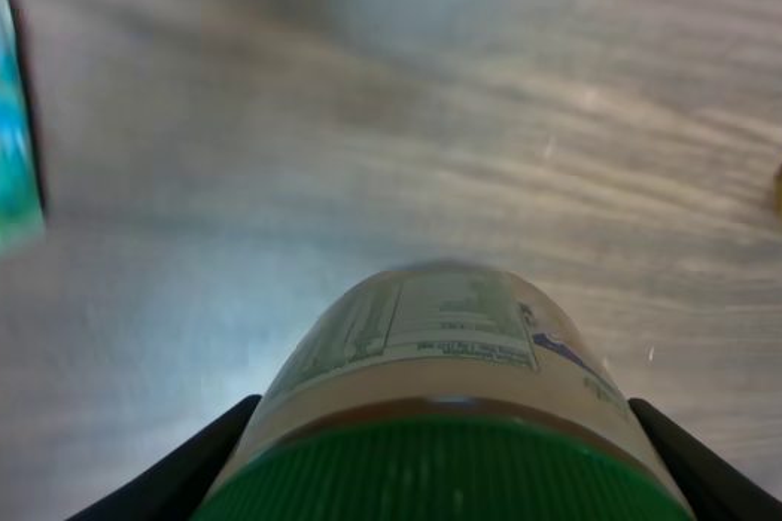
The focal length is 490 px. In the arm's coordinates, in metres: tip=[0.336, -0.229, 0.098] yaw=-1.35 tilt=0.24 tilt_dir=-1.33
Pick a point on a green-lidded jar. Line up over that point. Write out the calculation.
Green-lidded jar: pixel (444, 414)
Where the gripper would land: (374, 226)
Offset right in the picture ≈ -0.005 m (measured parallel to the ground, though from here the point appears right of the landing spot)
Offset up in the picture ≈ 0.031 m (measured parallel to the ground, though from here the point appears below the landing spot)
Picture right, in the arm's axes = (cos(yaw), sin(yaw)) = (cos(-1.35), sin(-1.35)) = (0.219, -0.976)
Picture up, in the arm's axes = (-sin(yaw), cos(yaw)) = (0.976, 0.219)
Move = offset right * picture right + offset up * picture up = -0.005 * (0.219, -0.976) + 0.031 * (0.976, 0.219) = (0.029, 0.012) m
Target = tip + move = (0.336, -0.229) + (0.029, 0.012) = (0.365, -0.217) m
Length of the move = sqrt(0.029^2 + 0.012^2) = 0.031 m
Lined up to begin with (within 0.02 m)? 0.031 >= 0.02, so no
